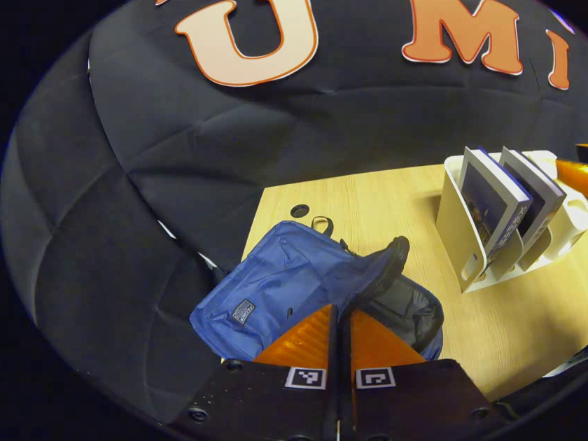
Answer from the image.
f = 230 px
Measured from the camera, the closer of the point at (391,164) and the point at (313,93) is the point at (313,93).
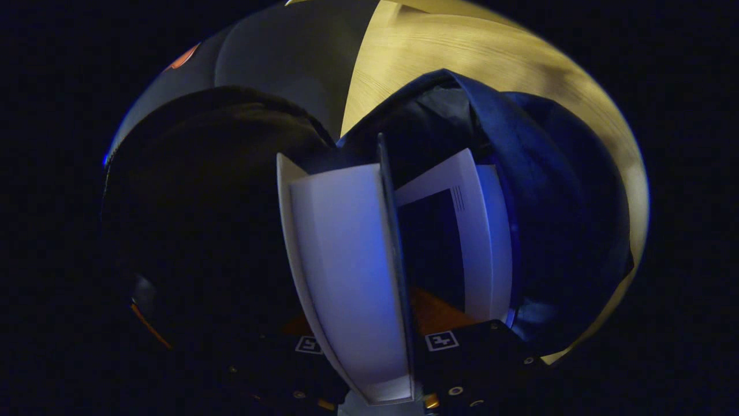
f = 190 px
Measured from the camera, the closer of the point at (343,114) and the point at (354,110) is the point at (354,110).
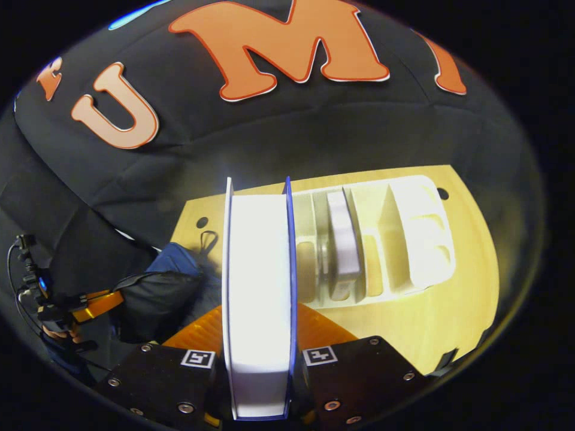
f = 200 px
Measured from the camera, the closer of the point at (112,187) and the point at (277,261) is the point at (277,261).
